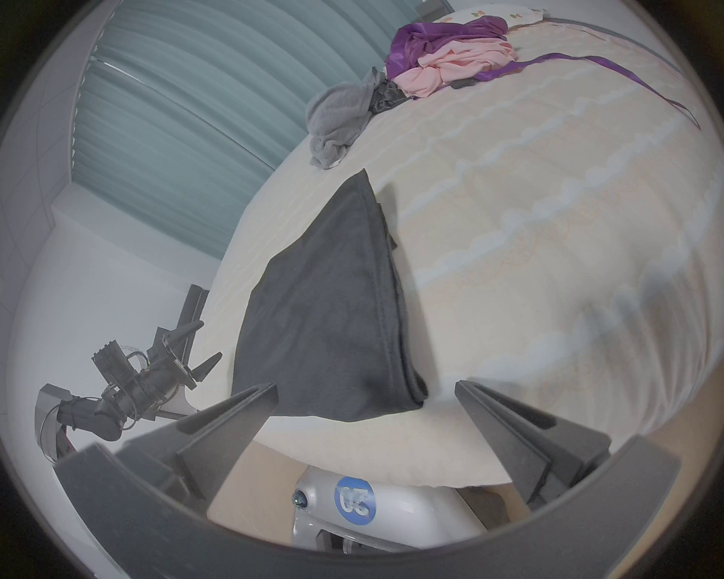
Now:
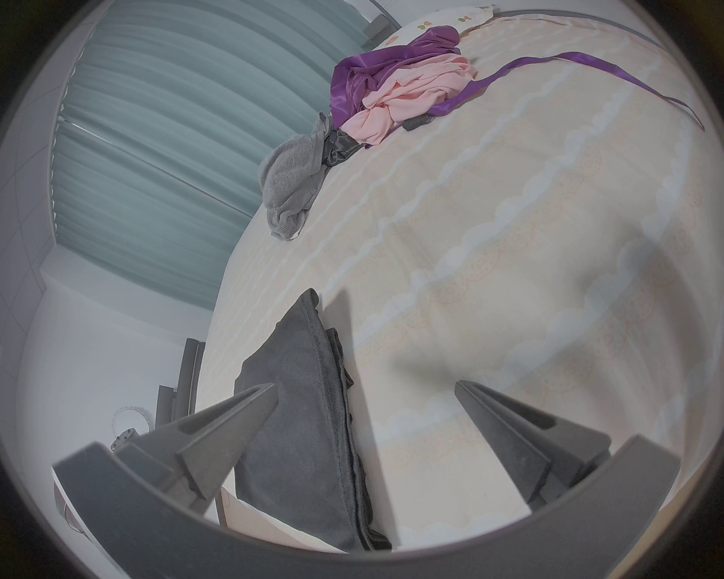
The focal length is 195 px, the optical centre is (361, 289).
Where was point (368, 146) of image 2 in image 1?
[416, 98]
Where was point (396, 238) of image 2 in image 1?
[442, 148]
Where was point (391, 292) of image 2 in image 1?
[437, 178]
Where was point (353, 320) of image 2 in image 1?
[398, 202]
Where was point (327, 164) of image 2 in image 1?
[373, 111]
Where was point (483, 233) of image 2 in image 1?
[512, 142]
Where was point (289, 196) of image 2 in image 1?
[335, 129]
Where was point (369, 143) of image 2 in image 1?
[417, 96]
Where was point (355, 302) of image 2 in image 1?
[401, 190]
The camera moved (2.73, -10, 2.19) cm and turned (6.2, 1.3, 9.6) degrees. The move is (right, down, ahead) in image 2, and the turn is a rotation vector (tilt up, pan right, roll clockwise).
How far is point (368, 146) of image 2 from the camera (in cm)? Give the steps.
Match in image 1: (416, 98)
Lens distortion: too large to triangulate
Estimated depth ≈ 29.5 cm
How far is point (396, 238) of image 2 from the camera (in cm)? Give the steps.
Match in image 1: (442, 148)
Lens distortion: too large to triangulate
Estimated depth ≈ 17.0 cm
